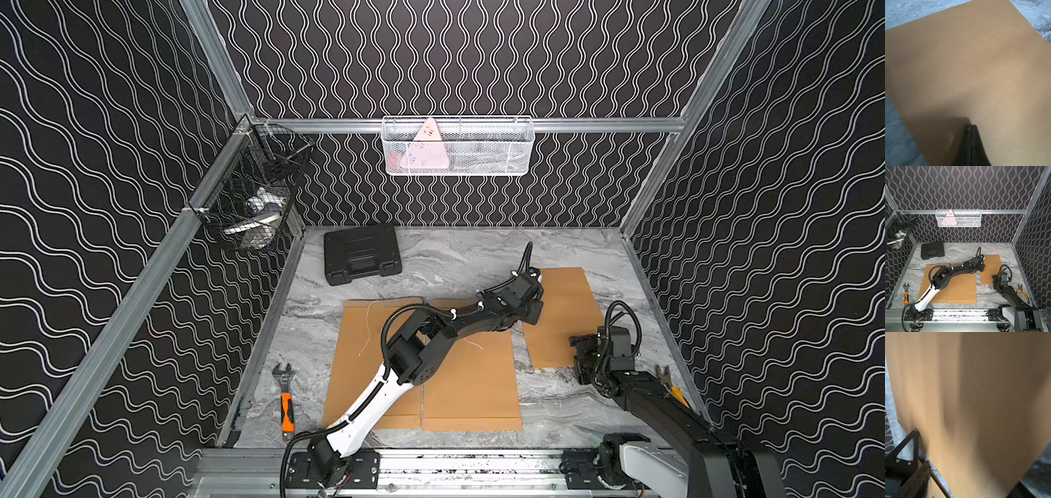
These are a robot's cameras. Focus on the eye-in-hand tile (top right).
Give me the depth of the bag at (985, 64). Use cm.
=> 11.4 cm.
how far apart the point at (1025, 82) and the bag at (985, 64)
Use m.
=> 0.058 m.
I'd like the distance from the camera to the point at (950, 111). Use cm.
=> 9.6 cm.
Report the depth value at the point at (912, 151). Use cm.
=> 8.3 cm.
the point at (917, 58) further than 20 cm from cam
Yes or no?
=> No.
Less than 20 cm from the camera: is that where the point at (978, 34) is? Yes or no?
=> Yes.
